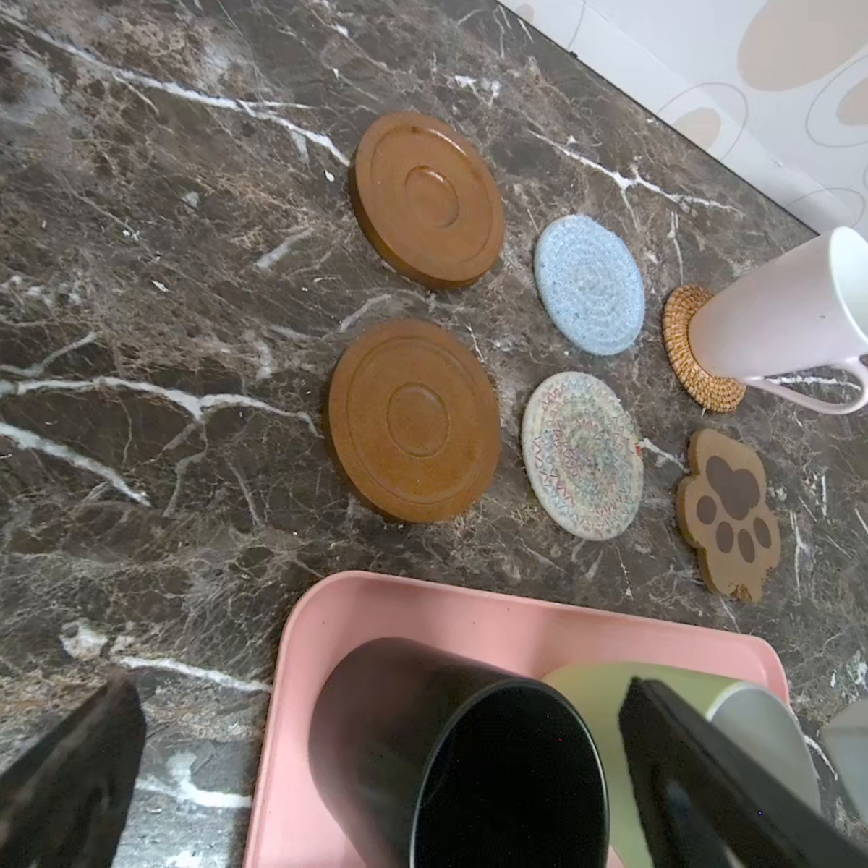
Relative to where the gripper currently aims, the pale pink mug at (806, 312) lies 28 cm to the right and 1 cm up.
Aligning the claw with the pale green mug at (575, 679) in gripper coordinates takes 10 cm to the right and 14 cm down.
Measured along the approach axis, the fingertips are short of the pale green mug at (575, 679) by 11 cm.
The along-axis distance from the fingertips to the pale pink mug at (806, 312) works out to 26 cm.
